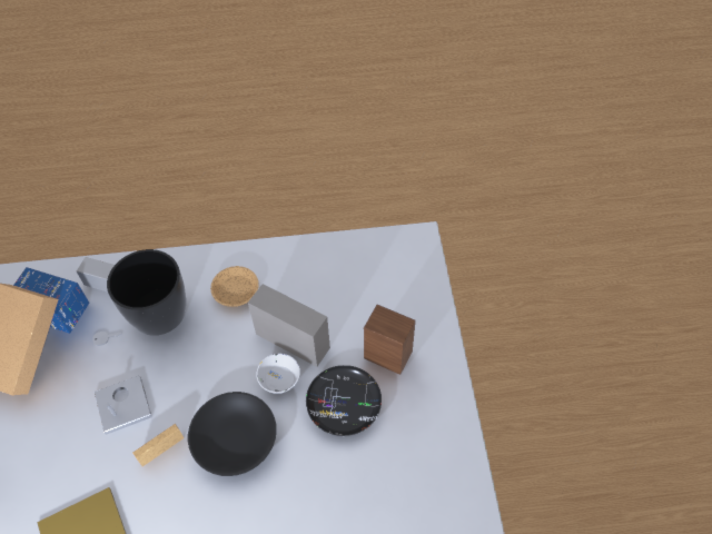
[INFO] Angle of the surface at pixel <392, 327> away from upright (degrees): 90
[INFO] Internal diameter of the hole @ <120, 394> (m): 0.025
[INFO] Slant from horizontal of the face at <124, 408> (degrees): 0
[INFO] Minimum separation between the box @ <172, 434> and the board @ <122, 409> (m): 0.048
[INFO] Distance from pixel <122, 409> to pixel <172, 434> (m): 0.102
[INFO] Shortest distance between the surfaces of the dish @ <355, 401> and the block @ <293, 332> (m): 0.019
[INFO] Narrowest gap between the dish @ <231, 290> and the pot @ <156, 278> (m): 0.042
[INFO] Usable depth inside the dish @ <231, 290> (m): 0.011
